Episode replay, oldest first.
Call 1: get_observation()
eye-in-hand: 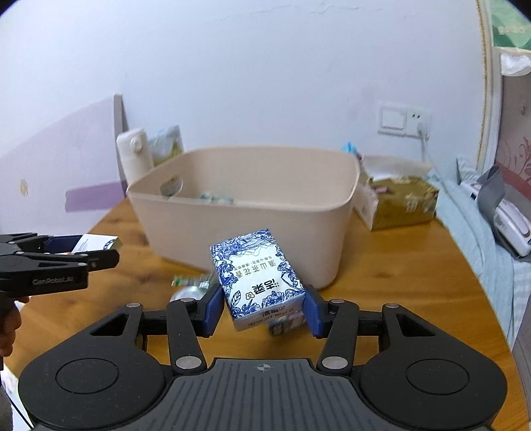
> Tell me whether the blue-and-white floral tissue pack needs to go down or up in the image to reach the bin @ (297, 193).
up
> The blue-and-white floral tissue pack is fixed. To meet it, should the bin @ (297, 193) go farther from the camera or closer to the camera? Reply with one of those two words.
closer
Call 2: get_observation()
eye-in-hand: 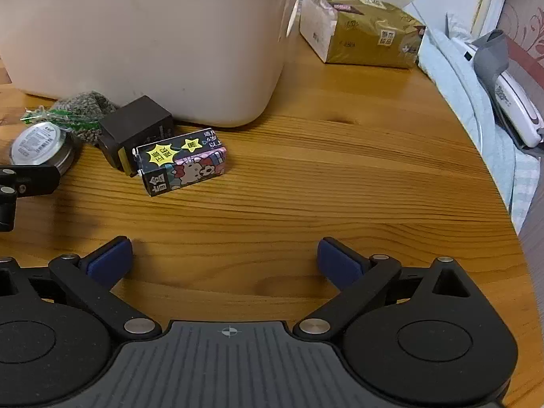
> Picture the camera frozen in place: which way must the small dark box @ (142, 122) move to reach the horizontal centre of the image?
right
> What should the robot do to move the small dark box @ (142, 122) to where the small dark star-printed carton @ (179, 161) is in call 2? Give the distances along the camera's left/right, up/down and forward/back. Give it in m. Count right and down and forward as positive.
(0.026, 0.025, -0.010)
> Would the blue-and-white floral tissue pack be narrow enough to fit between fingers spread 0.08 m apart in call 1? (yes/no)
yes
